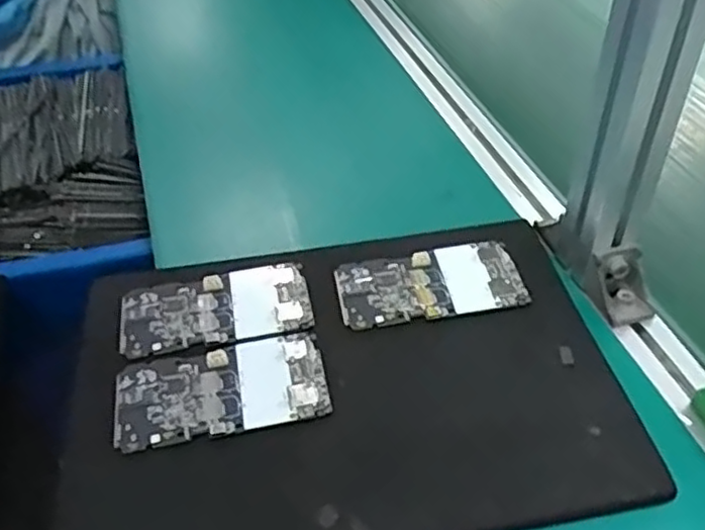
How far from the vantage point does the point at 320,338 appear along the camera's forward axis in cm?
48.1

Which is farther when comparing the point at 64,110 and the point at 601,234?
the point at 64,110

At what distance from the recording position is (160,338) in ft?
1.579

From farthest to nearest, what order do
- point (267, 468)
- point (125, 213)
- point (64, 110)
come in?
1. point (64, 110)
2. point (125, 213)
3. point (267, 468)

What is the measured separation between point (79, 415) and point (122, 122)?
60.1cm

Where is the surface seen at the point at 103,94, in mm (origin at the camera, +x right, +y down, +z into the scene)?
(-326, -223, 907)

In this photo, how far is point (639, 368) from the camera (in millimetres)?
464

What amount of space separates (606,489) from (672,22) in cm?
26.2

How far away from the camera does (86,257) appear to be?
699 mm

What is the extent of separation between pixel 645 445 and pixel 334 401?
18.8cm

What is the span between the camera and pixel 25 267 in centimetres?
69.2

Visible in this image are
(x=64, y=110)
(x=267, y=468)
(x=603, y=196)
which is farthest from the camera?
(x=64, y=110)

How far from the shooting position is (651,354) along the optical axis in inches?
18.98

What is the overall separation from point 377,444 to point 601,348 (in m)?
0.172

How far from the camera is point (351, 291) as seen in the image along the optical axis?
50.8 centimetres

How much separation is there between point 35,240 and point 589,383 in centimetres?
58.0

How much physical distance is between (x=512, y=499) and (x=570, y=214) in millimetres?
215

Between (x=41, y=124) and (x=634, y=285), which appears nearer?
(x=634, y=285)

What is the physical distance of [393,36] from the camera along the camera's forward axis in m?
0.907

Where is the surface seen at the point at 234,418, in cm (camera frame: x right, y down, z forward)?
(-7.3, 9.5, 43.1)

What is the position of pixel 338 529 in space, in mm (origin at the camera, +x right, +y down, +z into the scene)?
(-8, 147, 384)

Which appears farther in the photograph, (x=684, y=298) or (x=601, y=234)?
(x=684, y=298)

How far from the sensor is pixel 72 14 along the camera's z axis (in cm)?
113.6
